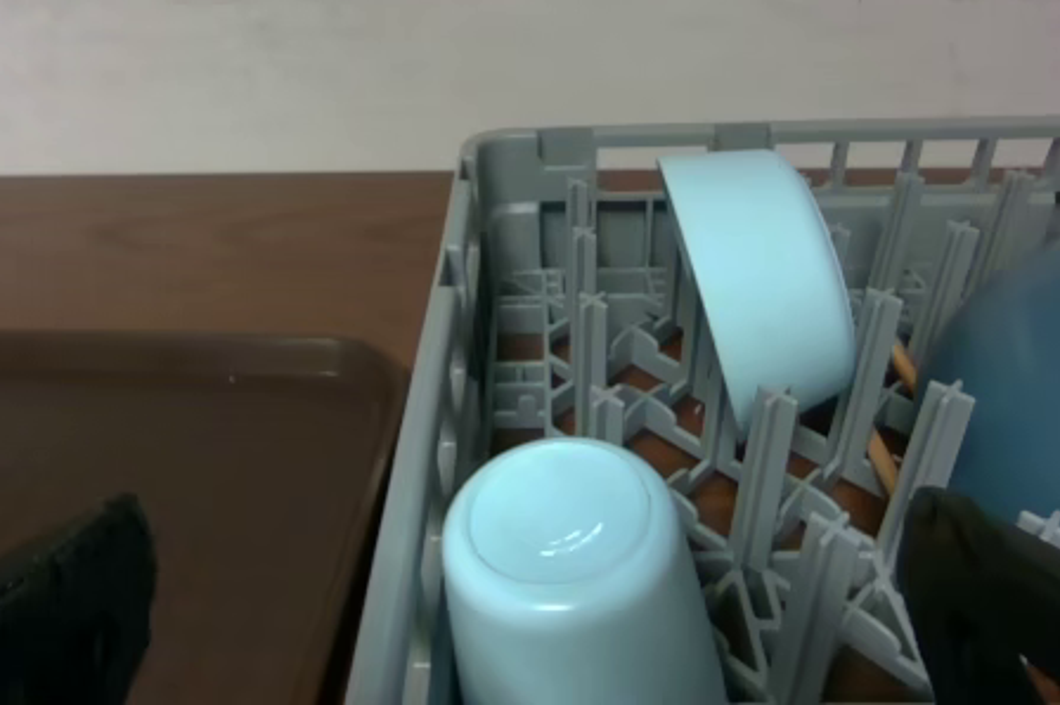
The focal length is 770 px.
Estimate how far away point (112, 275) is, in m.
0.495
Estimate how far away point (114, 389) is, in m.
0.390
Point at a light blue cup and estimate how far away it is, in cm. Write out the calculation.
Position in the image: (576, 602)
Opposite edges: (447, 599), (690, 562)
Apparent size = √((690 − 447)² + (599 − 562)²) = 246 px
Real size ≈ 5.5 cm
Distance from the camera = focal length × real size / apparent size = 770 × 5.5 / 246 = 17.2 cm
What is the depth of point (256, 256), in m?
0.510
